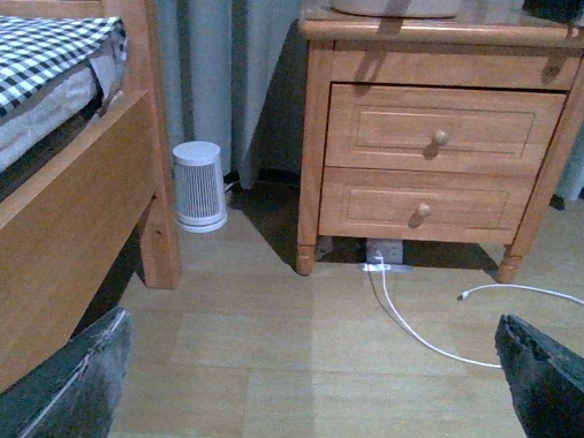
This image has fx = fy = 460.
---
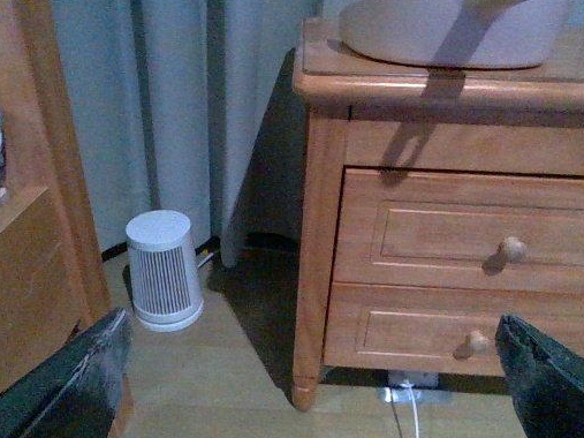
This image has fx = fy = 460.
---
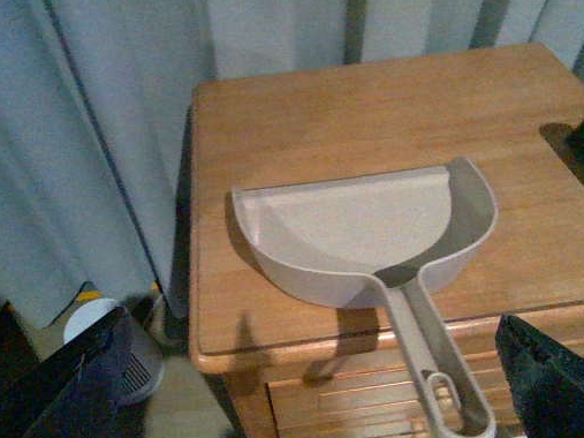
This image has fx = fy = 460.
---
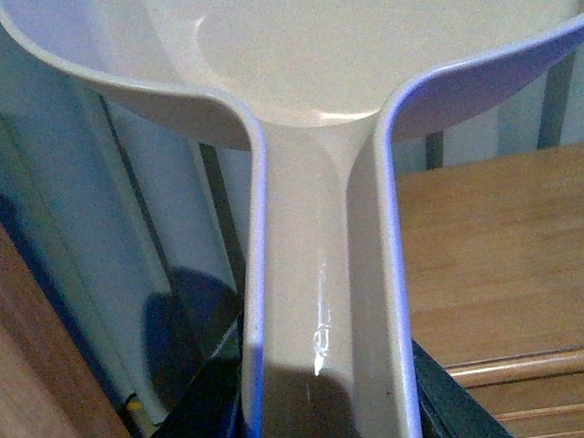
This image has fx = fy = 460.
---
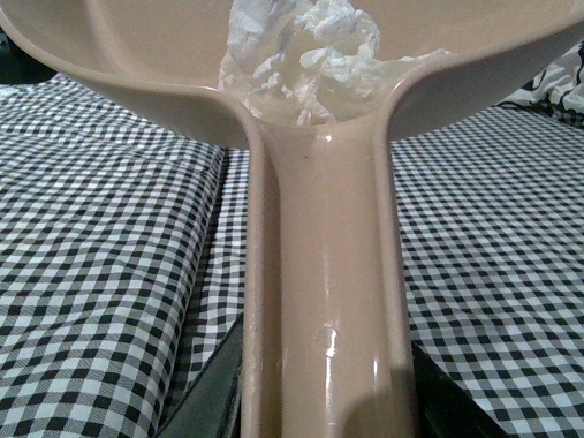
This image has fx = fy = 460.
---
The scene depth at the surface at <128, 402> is 11.9 in.
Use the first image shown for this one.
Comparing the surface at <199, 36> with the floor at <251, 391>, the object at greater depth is the surface at <199, 36>.
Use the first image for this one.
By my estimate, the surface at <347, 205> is 34.6 in from the camera.
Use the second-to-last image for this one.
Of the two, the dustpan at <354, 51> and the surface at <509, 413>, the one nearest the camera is the dustpan at <354, 51>.
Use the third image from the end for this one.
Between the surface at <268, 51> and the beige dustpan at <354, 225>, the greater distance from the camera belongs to the surface at <268, 51>.
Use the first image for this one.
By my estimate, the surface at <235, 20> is 41.1 in from the camera.
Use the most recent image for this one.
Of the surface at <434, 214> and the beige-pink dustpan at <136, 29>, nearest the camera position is the beige-pink dustpan at <136, 29>.
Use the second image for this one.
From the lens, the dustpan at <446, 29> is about 15.5 in away.
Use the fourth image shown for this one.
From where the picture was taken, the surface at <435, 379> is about 3.2 in away.
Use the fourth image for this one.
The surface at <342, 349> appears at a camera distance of 3.8 in.
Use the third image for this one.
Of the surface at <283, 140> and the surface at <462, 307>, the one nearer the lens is the surface at <462, 307>.
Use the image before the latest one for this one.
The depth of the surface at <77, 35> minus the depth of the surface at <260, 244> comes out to 3.4 in.
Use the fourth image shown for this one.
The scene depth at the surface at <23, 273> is 13.8 in.
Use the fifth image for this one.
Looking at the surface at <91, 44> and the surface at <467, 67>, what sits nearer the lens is the surface at <467, 67>.
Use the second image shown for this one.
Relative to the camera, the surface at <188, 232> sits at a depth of 30.5 in.
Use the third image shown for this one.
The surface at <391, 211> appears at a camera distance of 17.7 in.
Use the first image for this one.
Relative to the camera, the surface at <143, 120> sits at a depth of 25.6 in.
